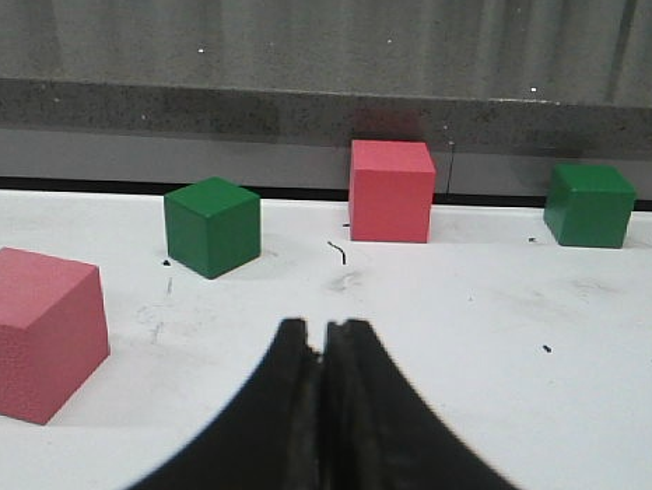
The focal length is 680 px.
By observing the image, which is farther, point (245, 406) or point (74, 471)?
point (74, 471)

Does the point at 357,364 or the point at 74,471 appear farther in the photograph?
the point at 74,471

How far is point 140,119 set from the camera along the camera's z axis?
0.56m

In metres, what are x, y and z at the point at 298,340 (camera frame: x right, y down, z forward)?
(-0.005, 0.016, 0.115)

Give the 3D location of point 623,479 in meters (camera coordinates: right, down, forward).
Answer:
(0.141, 0.111, 0.333)

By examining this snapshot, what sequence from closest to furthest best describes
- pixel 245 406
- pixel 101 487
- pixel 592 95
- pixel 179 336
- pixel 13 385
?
pixel 245 406
pixel 101 487
pixel 13 385
pixel 179 336
pixel 592 95

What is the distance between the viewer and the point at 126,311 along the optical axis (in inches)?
17.11

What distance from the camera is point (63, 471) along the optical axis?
324mm

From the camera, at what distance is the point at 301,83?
55.9cm

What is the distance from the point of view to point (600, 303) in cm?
46.6

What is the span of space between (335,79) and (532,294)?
0.24 m

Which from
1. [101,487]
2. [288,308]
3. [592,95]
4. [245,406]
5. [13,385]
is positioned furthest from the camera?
[592,95]

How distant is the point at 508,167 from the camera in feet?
1.88

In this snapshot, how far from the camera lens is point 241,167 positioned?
0.58m

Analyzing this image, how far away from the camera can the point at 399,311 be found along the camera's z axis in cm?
44.6

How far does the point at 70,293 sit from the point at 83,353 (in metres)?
0.04

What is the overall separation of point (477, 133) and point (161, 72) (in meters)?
0.27

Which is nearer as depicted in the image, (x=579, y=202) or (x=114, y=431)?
(x=114, y=431)

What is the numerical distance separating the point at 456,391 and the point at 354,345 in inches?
11.29

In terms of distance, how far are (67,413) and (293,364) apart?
0.29 m

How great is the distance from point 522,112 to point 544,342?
0.21 meters

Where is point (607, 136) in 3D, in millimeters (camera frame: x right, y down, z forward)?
(229, -88, 555)

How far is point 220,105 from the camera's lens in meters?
0.55
